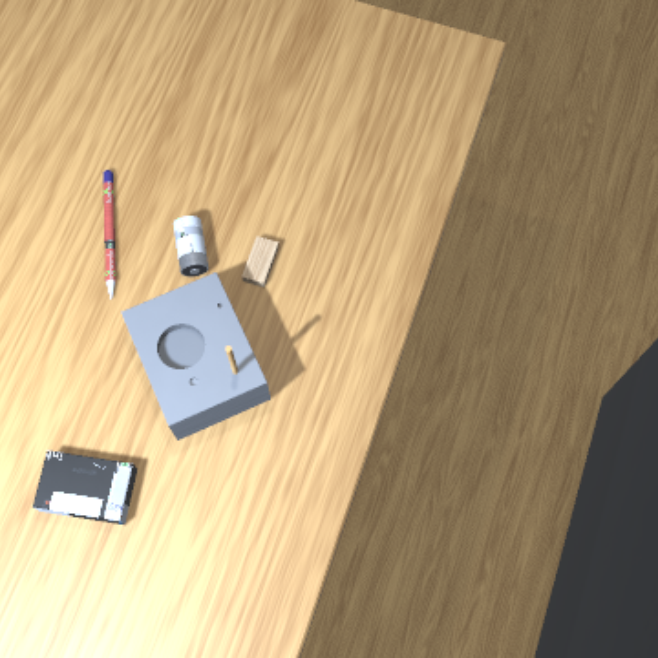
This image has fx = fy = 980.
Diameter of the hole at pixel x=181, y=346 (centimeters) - 4 cm
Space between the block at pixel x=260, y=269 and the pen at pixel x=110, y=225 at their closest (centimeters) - 12 cm
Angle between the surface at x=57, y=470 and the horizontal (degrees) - 0 deg
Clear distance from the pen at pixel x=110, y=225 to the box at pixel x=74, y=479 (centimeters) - 15 cm
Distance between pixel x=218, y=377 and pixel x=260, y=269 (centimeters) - 13 cm
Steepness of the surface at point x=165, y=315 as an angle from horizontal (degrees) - 1 deg
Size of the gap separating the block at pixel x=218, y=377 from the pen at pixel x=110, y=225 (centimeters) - 4 cm
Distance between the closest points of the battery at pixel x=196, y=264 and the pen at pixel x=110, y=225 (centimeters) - 6 cm
